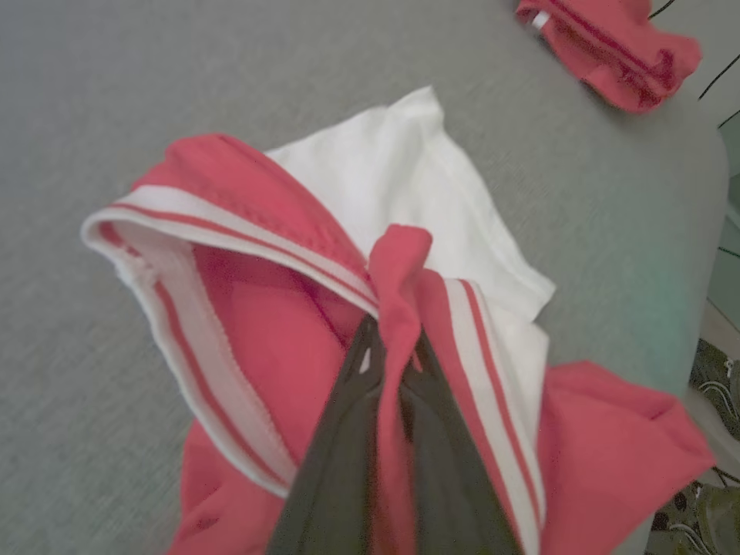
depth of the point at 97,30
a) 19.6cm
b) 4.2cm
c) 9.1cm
a
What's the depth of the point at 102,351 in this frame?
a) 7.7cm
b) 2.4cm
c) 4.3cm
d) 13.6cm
d
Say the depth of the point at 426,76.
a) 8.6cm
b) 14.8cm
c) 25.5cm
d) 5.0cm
c
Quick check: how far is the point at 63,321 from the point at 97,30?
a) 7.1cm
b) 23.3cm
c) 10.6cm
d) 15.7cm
d
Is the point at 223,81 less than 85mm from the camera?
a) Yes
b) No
b
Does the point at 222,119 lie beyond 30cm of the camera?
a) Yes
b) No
b
